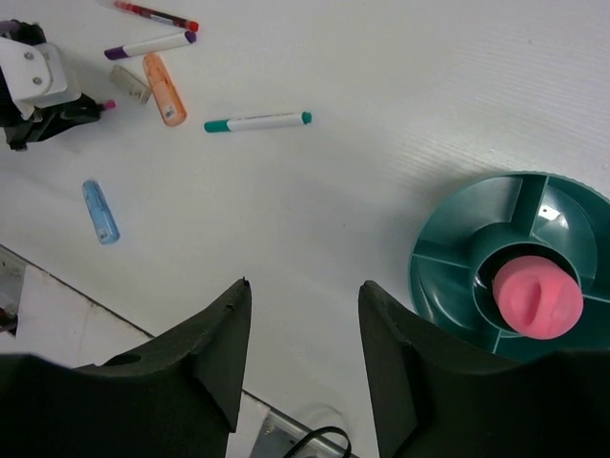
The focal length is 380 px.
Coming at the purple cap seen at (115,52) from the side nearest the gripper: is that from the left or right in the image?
Right.

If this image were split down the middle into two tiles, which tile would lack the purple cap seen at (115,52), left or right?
Right.

